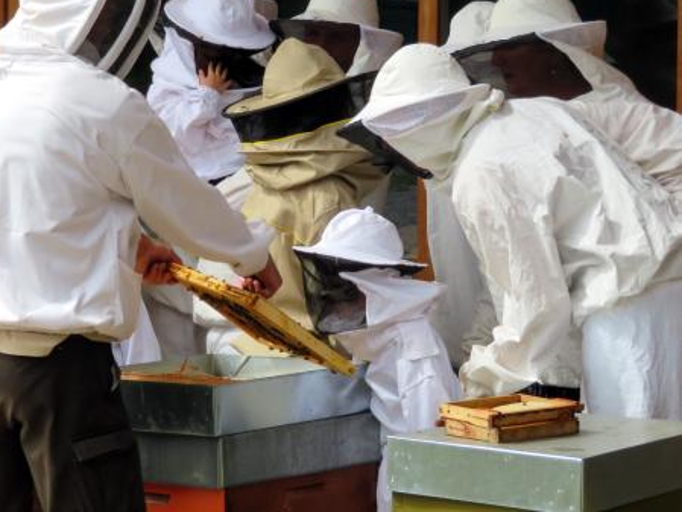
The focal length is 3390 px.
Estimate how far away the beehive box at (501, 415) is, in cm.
642.6
